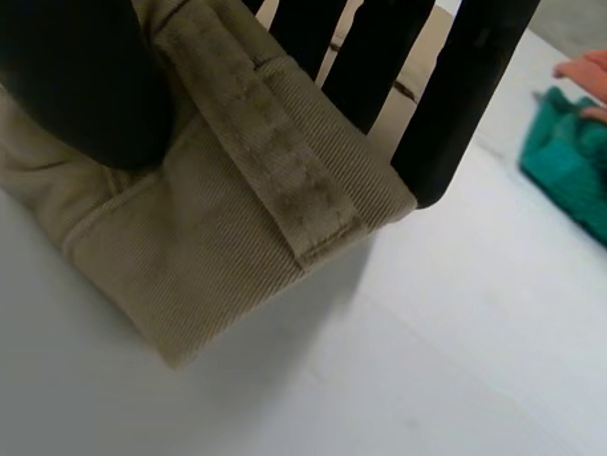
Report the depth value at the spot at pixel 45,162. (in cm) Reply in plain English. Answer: Along the camera's viewing axis, the spot at pixel 45,162 is 11.7 cm out.
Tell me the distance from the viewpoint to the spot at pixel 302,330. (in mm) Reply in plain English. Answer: The spot at pixel 302,330 sits 144 mm from the camera.
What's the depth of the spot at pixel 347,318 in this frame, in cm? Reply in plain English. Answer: The spot at pixel 347,318 sits 15.5 cm from the camera.
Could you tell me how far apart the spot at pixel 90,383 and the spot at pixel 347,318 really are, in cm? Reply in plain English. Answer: The spot at pixel 347,318 lies at a distance from the spot at pixel 90,383 of about 7.5 cm.
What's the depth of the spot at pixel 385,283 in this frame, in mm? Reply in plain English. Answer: The z-distance from the camera to the spot at pixel 385,283 is 174 mm.
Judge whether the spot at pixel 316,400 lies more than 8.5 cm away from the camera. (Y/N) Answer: Y.
